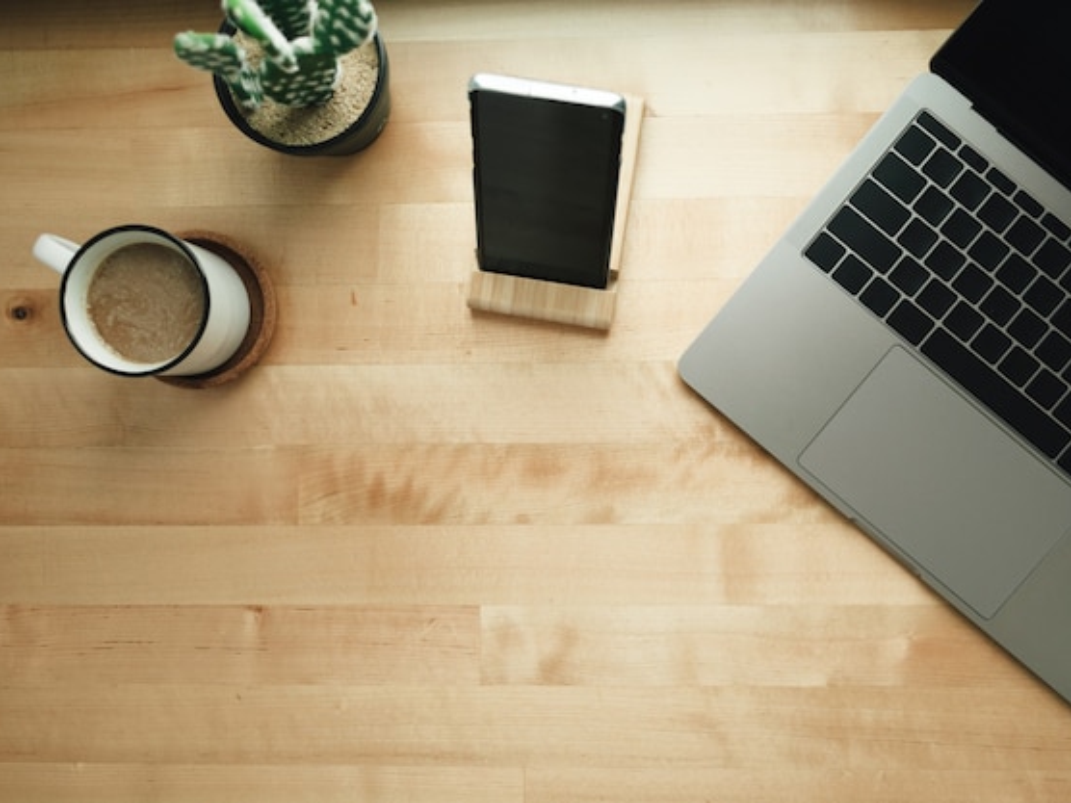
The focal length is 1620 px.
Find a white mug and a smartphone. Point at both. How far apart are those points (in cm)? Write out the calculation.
White mug: at (210, 312), depth ~ 84.1 cm
Smartphone: at (546, 178), depth ~ 81.8 cm
Difference across the image ~ 18.6 cm
Depth difference = 84.1 - 81.8 = 2.3 cm
Straight-line distance = sqrt(difference across the image**2 + depth difference**2) = sqrt(18.6**2 + 2.3**2) = 18.7 cm
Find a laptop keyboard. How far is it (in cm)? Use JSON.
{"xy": [1014, 312], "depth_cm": 85.3}
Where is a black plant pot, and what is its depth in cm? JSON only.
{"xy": [338, 141], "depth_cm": 86.3}
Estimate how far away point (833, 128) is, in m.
0.903
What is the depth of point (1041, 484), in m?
0.855
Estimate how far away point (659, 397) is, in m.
0.893
